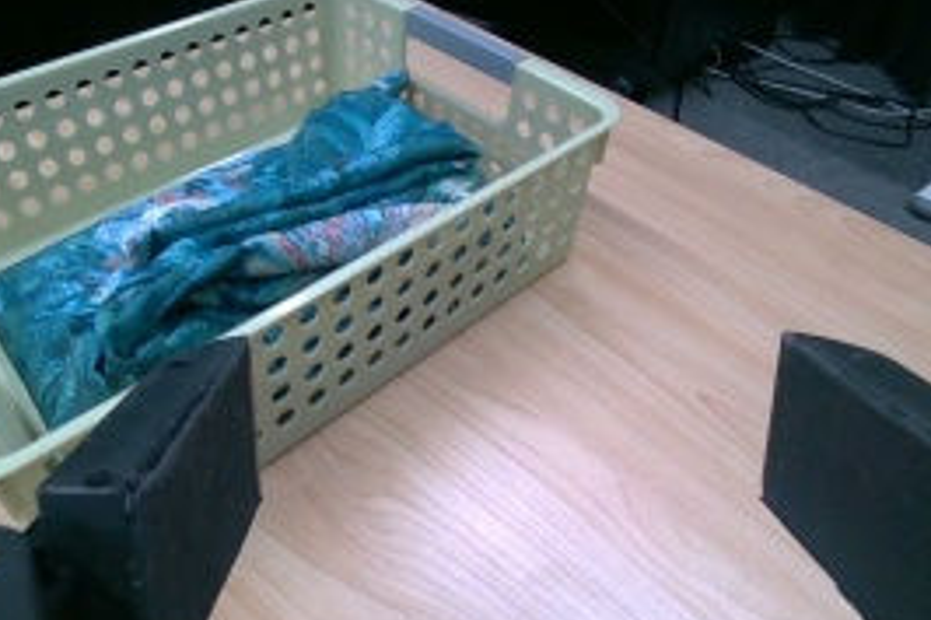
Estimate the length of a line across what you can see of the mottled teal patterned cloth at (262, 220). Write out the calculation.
True span ~ 20.2 cm
Edges: (11, 358), (441, 123)
Span in pixels = sqrt((441 - 11)**2 + (358 - 123)**2) = 490 px
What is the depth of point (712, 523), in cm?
28.9
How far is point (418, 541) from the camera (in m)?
0.281
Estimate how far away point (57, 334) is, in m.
0.307
